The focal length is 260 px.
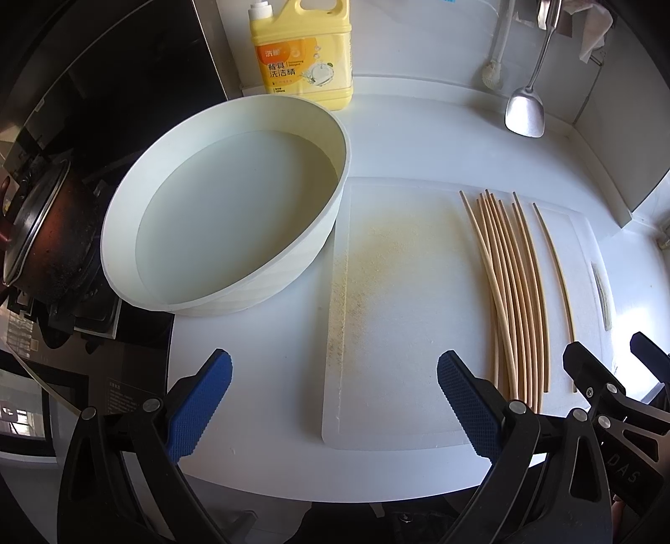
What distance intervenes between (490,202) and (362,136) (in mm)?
195

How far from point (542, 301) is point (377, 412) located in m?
0.20

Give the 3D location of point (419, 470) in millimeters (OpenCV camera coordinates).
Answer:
(71, 160, 164)

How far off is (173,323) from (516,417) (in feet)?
0.96

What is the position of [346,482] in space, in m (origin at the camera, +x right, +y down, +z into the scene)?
(0.010, 0.170, 0.167)

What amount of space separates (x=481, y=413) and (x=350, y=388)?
0.456 feet

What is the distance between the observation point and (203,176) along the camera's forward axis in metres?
0.28

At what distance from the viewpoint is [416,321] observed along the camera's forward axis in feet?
0.69

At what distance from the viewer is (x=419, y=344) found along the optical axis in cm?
20.3

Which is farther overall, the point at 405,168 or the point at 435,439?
the point at 405,168

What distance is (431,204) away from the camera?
0.844 feet

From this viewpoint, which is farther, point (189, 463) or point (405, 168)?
point (405, 168)

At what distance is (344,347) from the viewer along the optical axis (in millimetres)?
208

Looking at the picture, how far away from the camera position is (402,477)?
16.3 cm

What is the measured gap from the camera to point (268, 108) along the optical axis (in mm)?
274

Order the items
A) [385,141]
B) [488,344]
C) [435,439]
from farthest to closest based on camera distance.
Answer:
[385,141] → [488,344] → [435,439]

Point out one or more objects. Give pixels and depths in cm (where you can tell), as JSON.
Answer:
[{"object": "white basin", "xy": [226, 201], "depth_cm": 26.0}, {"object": "chopsticks", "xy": [515, 293], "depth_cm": 20.5}, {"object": "stove", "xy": [104, 307]}]

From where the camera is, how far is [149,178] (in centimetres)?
26.5
